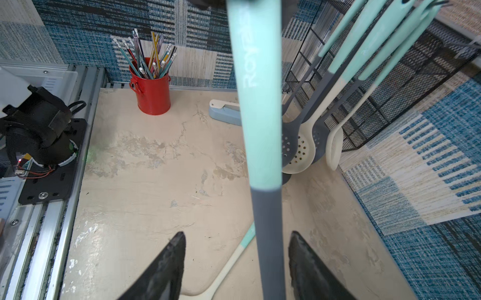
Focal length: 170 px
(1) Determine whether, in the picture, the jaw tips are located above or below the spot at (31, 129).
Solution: below
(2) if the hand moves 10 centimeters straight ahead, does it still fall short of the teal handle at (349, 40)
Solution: yep
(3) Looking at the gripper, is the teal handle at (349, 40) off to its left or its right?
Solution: right
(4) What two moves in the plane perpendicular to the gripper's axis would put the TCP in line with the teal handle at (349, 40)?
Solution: right by 15.5 centimeters, up by 10.9 centimeters
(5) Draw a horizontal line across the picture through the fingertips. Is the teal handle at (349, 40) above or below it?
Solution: above
